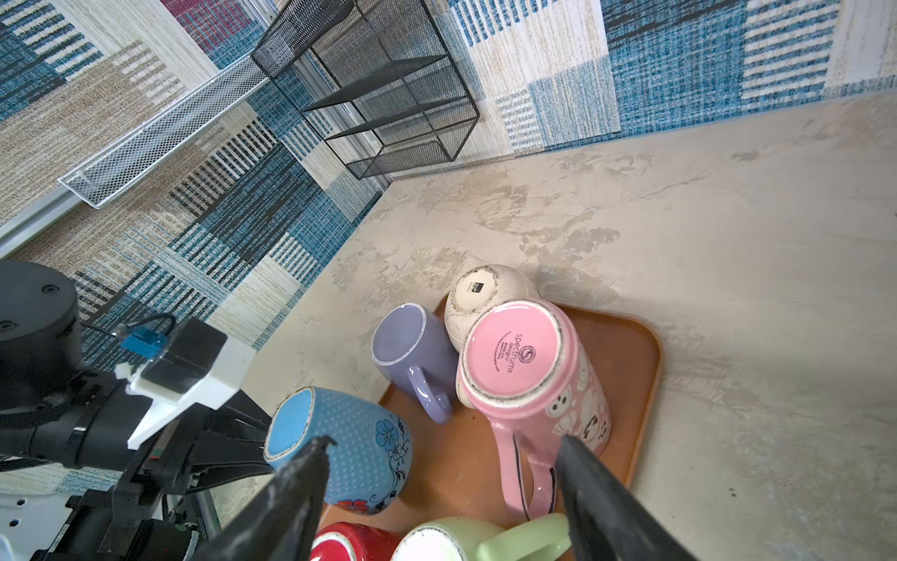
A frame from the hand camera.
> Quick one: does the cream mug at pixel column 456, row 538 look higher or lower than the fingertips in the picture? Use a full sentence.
The cream mug at pixel column 456, row 538 is lower in the picture.
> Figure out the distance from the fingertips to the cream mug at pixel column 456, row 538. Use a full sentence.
Measured at the fingertips, my distance to the cream mug at pixel column 456, row 538 is 12.1 centimeters.
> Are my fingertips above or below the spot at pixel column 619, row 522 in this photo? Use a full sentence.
In the photo, the fingertips are above the spot at pixel column 619, row 522.
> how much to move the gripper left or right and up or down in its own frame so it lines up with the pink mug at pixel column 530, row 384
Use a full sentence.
The in-plane displacement from the gripper axis to the pink mug at pixel column 530, row 384 amounts to 5.5 centimeters right and 5.4 centimeters down.
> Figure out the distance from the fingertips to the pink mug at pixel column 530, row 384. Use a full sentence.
Measured at the fingertips, my distance to the pink mug at pixel column 530, row 384 is 11.2 centimeters.
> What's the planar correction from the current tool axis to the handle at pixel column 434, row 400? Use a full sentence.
In the tool frame, pointing the fingers straight at the handle at pixel column 434, row 400 calls for a shift of 0.6 centimeters left and 14.7 centimeters down.
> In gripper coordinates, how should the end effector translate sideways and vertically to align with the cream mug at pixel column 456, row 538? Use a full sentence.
Aligning the claw with the cream mug at pixel column 456, row 538 in the end effector's frame takes 0.9 centimeters right and 11.5 centimeters down.
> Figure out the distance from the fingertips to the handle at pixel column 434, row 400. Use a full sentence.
Measured at the fingertips, my distance to the handle at pixel column 434, row 400 is 21.6 centimeters.
